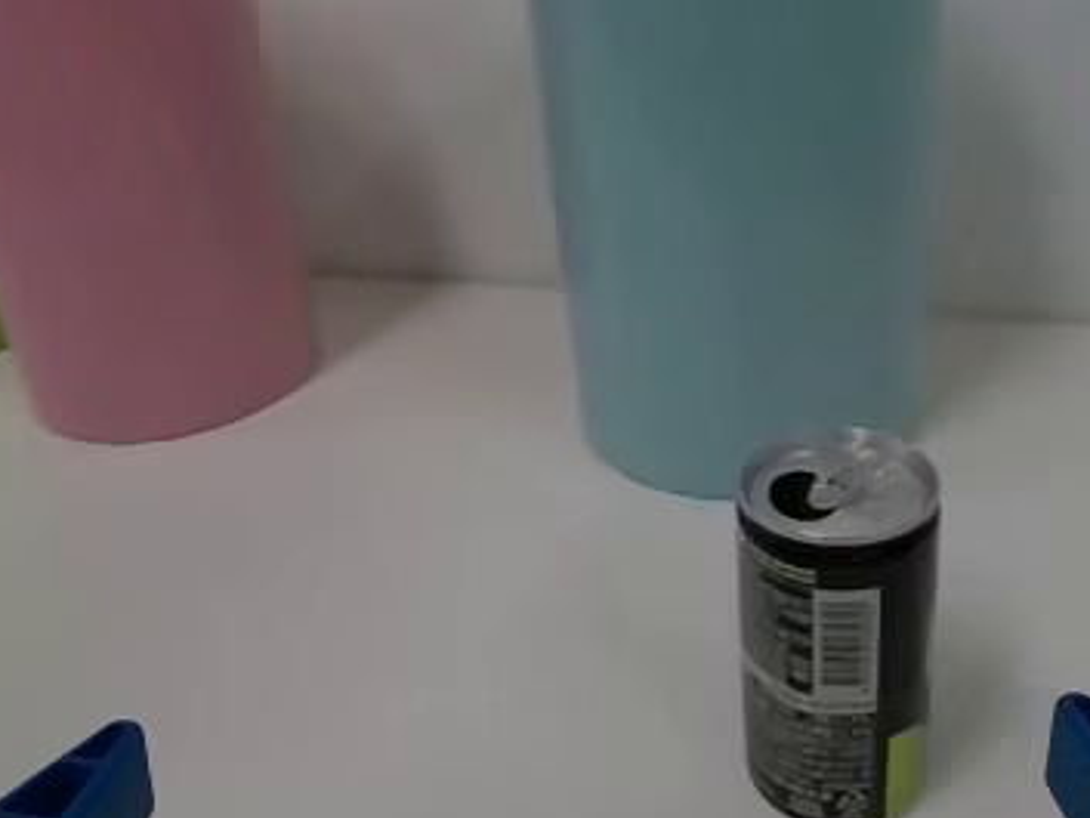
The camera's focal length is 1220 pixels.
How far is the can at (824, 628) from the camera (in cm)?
31.8
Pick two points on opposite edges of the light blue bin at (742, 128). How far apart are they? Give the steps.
Physical size ≈ 14.2 cm
Edge pixels: (558, 205), (931, 155)
Size in pixels = √((931 − 558)² + (205 − 155)²) = 376 px
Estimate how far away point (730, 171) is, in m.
0.42
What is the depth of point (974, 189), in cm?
58.8
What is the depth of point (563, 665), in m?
0.41
